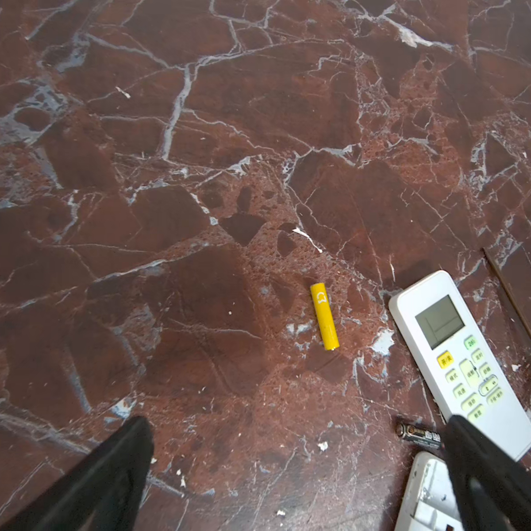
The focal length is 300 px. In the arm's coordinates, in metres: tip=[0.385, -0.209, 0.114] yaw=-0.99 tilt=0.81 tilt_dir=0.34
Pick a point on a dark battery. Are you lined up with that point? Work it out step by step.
Dark battery: at (418, 434)
Spot straight below the gripper: (254, 402)
Offset right in the image ≈ 0.111 m
Offset up in the image ≈ -0.021 m
Image right, in the arm's axes = (cos(yaw), sin(yaw)) = (cos(-0.99), sin(-0.99)) = (0.549, -0.836)
Image up, in the arm's axes = (-sin(yaw), cos(yaw)) = (0.836, 0.549)
Move = offset right · image right + offset up · image up = 0.111 · (0.549, -0.836) + (-0.021) · (0.836, 0.549) = (0.043, -0.104) m
Goal = tip + move = (0.385, -0.209) + (0.043, -0.104) = (0.428, -0.313) m
Distance to move = √(0.043² + (-0.104)²) = 0.113 m
Lined up (within 0.02 m)? 0.113 ≥ 0.02, so no
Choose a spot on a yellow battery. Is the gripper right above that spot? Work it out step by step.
Yellow battery: at (324, 317)
Spot straight below the gripper: (254, 402)
Offset right in the image ≈ 0.045 m
Offset up in the image ≈ 0.051 m
Image right, in the arm's axes = (cos(yaw), sin(yaw)) = (cos(-0.99), sin(-0.99)) = (0.549, -0.836)
Image up, in the arm's axes = (-sin(yaw), cos(yaw)) = (0.836, 0.549)
Move = offset right · image right + offset up · image up = 0.045 · (0.549, -0.836) + 0.051 · (0.836, 0.549) = (0.067, -0.010) m
Goal = tip + move = (0.385, -0.209) + (0.067, -0.010) = (0.452, -0.219) m
Distance to move = √(0.067² + (-0.010)²) = 0.068 m
Lined up (within 0.02 m)? 0.068 ≥ 0.02, so no
